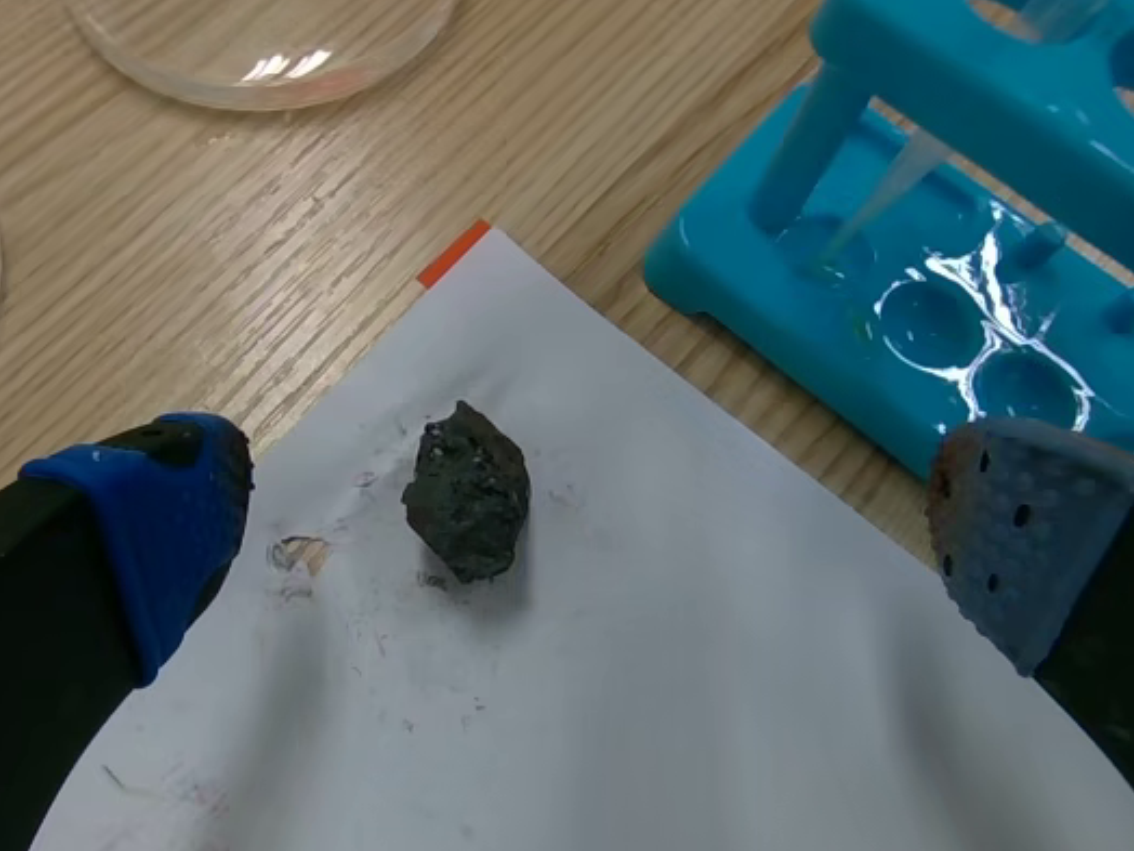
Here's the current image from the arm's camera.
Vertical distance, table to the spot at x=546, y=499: 0.0 centimeters
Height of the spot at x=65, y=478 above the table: 6.6 centimeters
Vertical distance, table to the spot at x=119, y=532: 6.2 centimeters
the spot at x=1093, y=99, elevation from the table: 7.3 centimeters
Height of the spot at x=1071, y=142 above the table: 7.2 centimeters
